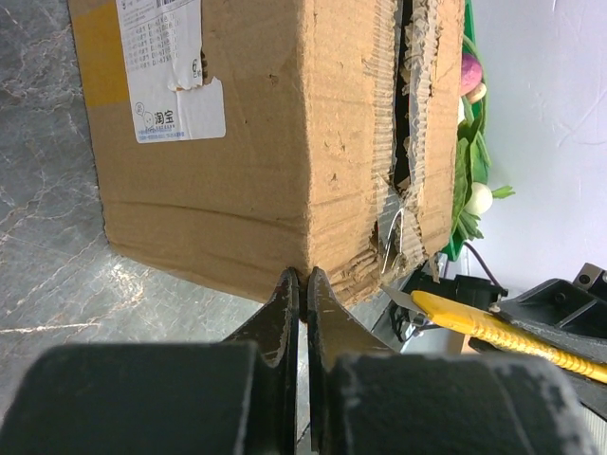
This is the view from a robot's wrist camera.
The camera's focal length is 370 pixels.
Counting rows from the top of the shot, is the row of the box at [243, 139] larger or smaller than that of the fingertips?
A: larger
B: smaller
B

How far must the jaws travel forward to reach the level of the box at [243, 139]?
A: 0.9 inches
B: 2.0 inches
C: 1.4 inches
C

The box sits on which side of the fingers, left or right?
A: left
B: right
A

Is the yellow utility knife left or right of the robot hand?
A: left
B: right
B

